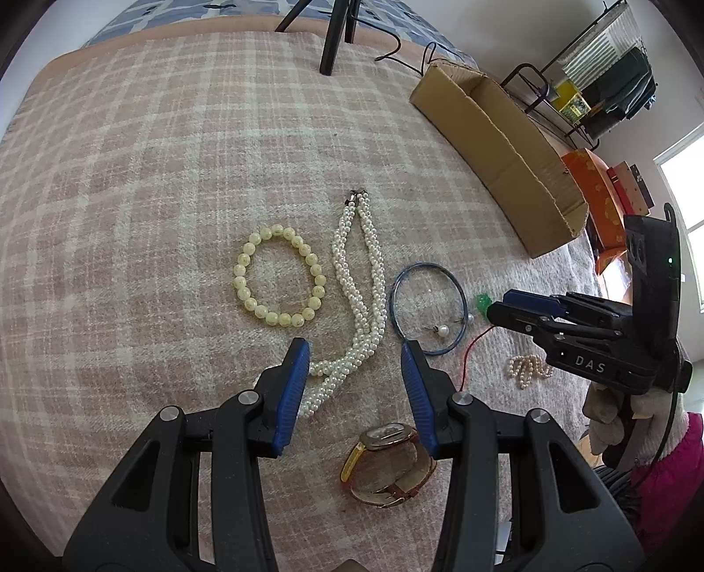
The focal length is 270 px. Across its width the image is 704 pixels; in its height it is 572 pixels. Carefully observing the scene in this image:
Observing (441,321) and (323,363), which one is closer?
(323,363)

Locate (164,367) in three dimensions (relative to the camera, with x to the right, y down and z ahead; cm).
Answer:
(-10.5, 5.0, 11.9)

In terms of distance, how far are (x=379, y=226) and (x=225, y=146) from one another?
0.439 feet

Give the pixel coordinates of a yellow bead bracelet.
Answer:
(280, 276)

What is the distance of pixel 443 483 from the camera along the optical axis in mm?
154

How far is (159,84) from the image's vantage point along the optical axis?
0.17 metres

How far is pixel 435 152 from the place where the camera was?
0.26 meters

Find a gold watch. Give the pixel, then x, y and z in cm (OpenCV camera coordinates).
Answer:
(387,462), at (2.3, 12.1, 14.8)

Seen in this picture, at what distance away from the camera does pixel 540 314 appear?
16.0cm

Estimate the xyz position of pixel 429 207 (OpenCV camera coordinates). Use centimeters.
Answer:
(6.6, -6.1, 22.4)

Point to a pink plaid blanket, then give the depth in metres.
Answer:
(132,176), 0.138 metres

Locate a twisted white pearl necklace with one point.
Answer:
[359,286]

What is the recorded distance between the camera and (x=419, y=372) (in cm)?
9.0

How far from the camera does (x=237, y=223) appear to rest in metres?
0.16

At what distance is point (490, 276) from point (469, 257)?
0.03 metres

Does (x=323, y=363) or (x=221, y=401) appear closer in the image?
(x=221, y=401)

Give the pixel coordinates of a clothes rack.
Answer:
(606,79)

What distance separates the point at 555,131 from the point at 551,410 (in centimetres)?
273.7

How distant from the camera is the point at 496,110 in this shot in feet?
1.06

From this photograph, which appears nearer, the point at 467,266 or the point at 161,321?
the point at 161,321

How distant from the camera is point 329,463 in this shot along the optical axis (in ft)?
0.45

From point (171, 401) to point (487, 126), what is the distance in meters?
0.34

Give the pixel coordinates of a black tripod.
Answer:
[334,35]
